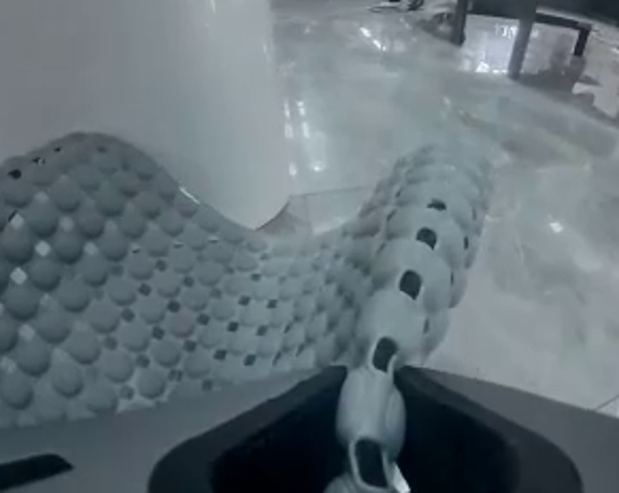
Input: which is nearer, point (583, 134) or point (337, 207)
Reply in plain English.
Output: Between point (583, 134) and point (337, 207), the one more in the foreground is point (337, 207).
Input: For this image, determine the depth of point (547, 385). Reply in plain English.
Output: The picture puts point (547, 385) at a depth of 25.6 centimetres.
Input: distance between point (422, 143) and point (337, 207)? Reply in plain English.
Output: distance from point (422, 143) to point (337, 207) is roughly 24.3 centimetres
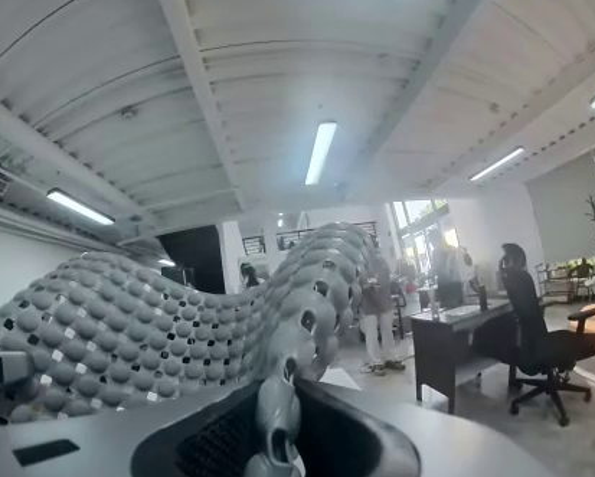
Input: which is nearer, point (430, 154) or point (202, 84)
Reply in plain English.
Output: Between point (430, 154) and point (202, 84), the one more in the foreground is point (202, 84).
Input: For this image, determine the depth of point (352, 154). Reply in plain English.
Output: The picture puts point (352, 154) at a depth of 314.7 centimetres.
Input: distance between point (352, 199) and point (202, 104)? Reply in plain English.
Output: distance from point (352, 199) to point (202, 104) is roughly 331.3 centimetres
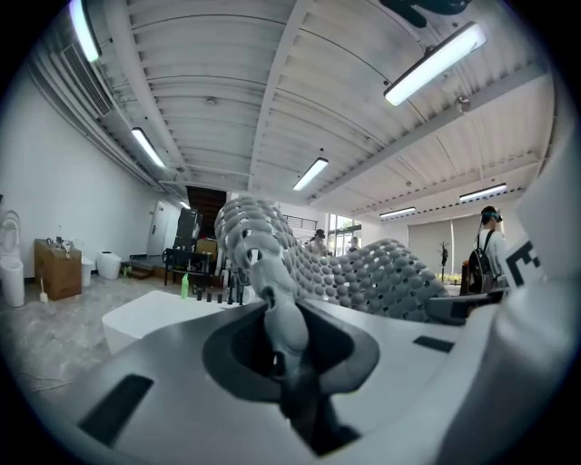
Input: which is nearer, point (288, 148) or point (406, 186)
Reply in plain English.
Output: Between point (288, 148) and point (406, 186), the one more in the foreground is point (288, 148).
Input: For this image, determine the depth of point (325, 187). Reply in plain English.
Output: The picture puts point (325, 187) at a depth of 347.6 centimetres.
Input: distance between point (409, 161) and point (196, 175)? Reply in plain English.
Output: distance from point (409, 161) to point (196, 175) is roughly 497.5 centimetres
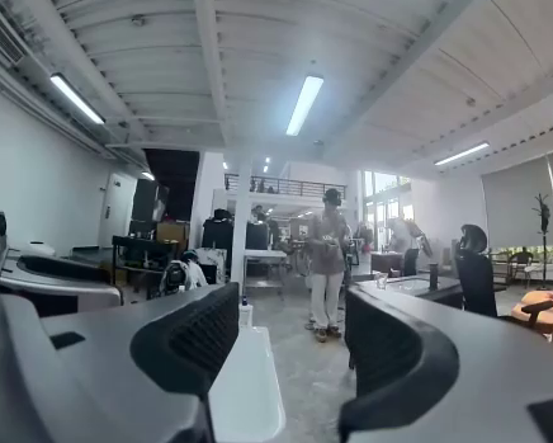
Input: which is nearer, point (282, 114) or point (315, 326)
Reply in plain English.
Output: Between point (282, 114) and point (315, 326), the one more in the foreground is point (315, 326).
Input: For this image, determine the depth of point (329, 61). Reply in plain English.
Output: The picture puts point (329, 61) at a depth of 156.4 centimetres.
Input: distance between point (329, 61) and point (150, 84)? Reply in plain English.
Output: distance from point (329, 61) to point (150, 84) is roughly 232.7 centimetres
